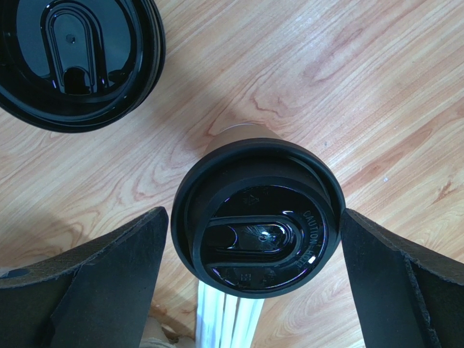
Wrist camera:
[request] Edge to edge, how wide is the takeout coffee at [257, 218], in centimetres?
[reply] About 8.0 centimetres.
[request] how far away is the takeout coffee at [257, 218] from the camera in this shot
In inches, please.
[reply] About 5.5 inches.
